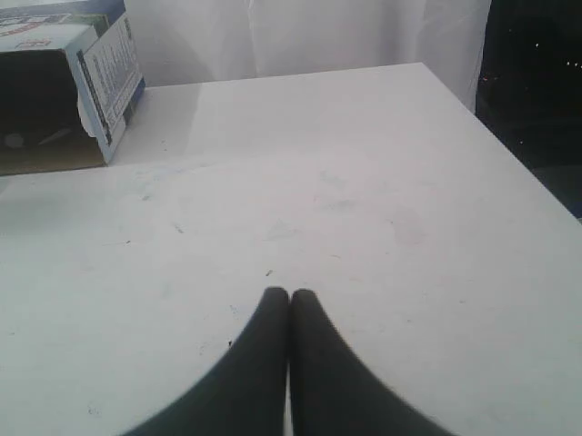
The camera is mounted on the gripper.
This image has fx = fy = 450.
Is the point at <85, 92> further away from the camera than the point at <305, 351>? Yes or no?
=> Yes
Is the point at <169, 259> further away from the camera than the point at <240, 130>? Yes or no?
=> No
Is the point at <353, 371> further away from the camera than the point at <472, 321>? Yes or no?
=> No
What's the straight distance from the point at <472, 321> over to the point at <85, 92>?
=> Just about 17.0in.
camera to the point at <36, 232> distance pls
=> Looks like 17.7in.
distance from the point at <305, 351> to the point at <353, 371>?
=> Around 1.4in.
